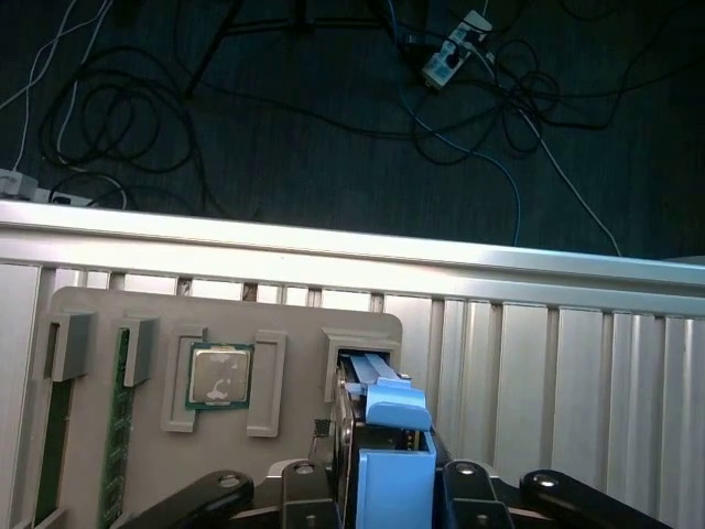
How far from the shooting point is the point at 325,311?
0.865 ft

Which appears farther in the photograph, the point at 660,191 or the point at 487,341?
the point at 660,191

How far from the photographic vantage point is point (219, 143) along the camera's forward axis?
110.0 cm

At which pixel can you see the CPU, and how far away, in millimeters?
(218, 376), 249 millimeters

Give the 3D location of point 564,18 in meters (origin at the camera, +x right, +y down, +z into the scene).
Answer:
(0.594, -0.706, 1.206)

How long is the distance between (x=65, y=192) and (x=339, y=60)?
30.22 inches

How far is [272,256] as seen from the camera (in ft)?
0.902

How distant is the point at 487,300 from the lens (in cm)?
28.7

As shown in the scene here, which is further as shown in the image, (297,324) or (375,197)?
(375,197)

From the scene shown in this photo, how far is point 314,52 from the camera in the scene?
1.133m

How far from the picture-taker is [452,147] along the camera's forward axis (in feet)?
3.808

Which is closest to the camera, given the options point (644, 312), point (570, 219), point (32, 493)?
point (32, 493)

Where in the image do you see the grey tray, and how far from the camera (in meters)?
(288, 312), 0.262 meters

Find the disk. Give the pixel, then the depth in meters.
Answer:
(396, 411), 0.117 meters

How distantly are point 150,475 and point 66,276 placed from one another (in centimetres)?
12.8

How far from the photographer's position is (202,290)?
0.879 feet

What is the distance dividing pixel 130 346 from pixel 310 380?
0.101 meters

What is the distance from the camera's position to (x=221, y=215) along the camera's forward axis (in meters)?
1.091

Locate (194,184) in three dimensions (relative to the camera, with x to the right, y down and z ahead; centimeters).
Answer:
(-39.6, -21.5, 108.9)

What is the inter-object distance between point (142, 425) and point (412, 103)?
1.088 m
